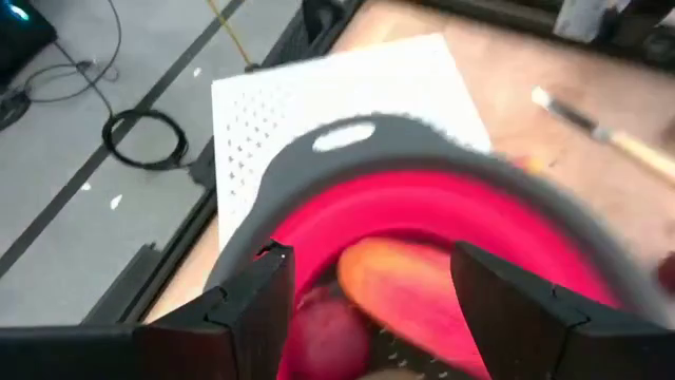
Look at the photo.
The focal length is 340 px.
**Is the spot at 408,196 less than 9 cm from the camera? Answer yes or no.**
no

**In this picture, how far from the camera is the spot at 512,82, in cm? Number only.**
46

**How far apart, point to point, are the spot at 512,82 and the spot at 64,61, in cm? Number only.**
218

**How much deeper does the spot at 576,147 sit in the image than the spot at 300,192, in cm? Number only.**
23

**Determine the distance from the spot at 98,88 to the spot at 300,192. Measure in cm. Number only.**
200

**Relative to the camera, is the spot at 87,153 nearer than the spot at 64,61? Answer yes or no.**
yes

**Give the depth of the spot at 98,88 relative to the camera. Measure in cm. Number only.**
169

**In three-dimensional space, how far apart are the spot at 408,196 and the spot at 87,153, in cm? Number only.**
176

